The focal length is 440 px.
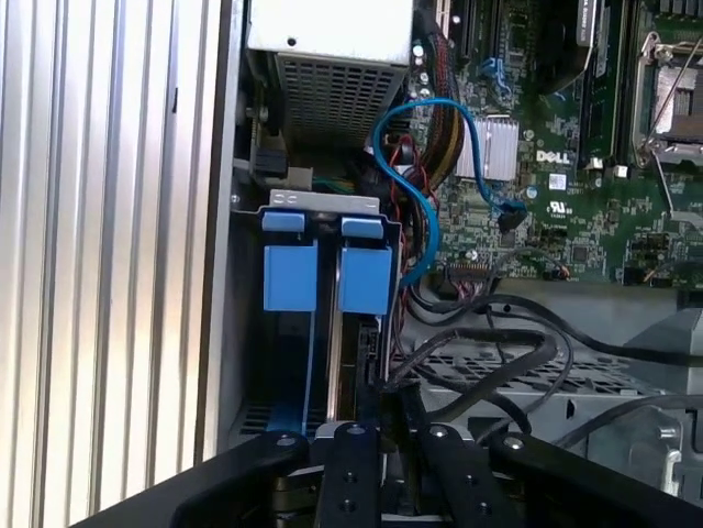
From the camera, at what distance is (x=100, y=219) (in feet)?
1.011

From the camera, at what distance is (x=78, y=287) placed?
1.009 ft

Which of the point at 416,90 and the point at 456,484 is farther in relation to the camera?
the point at 416,90

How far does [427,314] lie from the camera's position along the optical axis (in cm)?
32.7

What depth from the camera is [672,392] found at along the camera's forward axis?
262mm

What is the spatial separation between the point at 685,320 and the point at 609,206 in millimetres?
105

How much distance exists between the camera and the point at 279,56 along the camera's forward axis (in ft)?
0.540

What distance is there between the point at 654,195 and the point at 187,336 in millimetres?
371

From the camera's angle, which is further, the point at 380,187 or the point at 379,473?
the point at 380,187

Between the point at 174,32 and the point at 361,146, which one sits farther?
the point at 174,32

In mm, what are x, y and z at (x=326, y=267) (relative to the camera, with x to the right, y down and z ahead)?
(-10, -1, 187)

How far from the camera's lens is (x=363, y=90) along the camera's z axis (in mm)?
194

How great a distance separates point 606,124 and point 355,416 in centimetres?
27.0

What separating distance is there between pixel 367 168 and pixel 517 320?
17.5cm

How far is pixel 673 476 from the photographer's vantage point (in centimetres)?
18.8

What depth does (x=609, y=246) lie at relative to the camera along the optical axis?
1.091 feet

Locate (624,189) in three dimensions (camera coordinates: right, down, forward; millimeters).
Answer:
(210, -62, 331)

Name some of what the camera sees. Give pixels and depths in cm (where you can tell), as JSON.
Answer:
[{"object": "black disk wire", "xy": [483, 337]}, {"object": "blue cable", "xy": [430, 216]}, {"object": "motherboard", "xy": [549, 131], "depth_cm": 32.2}]
